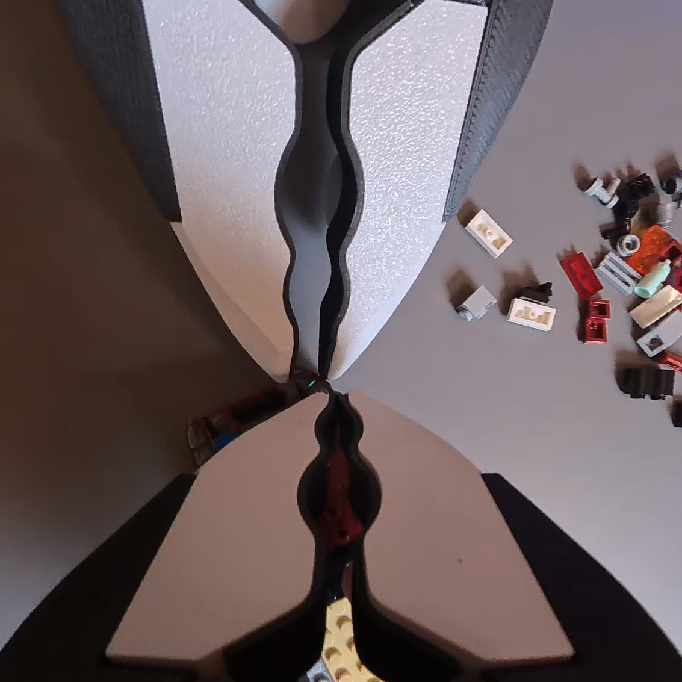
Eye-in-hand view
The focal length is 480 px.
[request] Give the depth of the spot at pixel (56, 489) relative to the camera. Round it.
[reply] It's about 17 centimeters away.
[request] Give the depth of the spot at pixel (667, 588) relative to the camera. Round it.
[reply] It's about 18 centimeters away.
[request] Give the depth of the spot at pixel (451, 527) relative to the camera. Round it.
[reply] It's about 8 centimeters away.
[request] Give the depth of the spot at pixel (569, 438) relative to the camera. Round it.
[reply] It's about 18 centimeters away.
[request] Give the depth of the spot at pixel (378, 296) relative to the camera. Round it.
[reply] It's about 13 centimeters away.
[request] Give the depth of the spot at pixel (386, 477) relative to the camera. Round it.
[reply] It's about 9 centimeters away.
